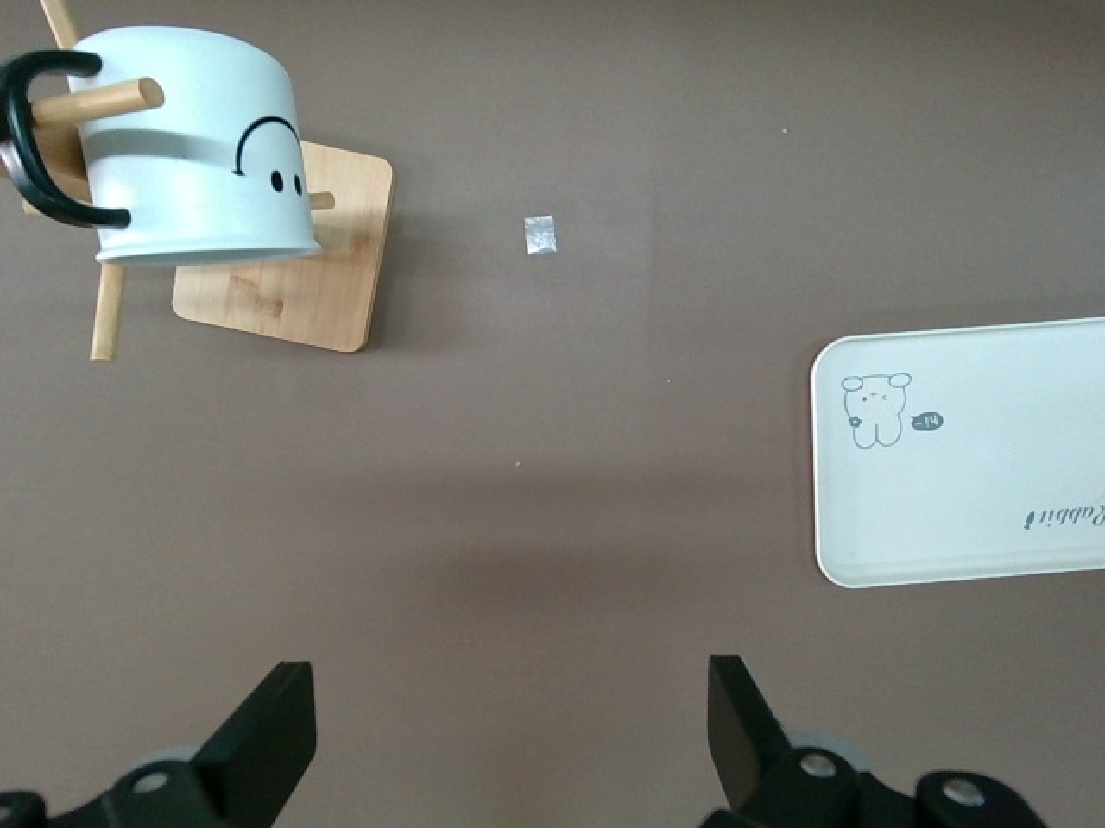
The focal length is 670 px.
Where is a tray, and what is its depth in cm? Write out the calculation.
Position in the image: (960, 440)
Endpoints: (952, 330), (970, 577)
Span in pixels = √((970 - 952)² + (577 - 330)²) = 248 px
Real span ≈ 21.9 cm
Distance from the camera = focal length × real span / span in pixels = 670 × 21.9 / 248 = 59.2 cm
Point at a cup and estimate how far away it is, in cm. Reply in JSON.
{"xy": [197, 180], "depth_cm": 27.0}
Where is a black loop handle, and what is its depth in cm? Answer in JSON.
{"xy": [37, 190], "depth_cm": 24.8}
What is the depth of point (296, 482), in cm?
57.9
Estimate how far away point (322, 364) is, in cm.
56.7
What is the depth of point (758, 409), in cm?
57.5
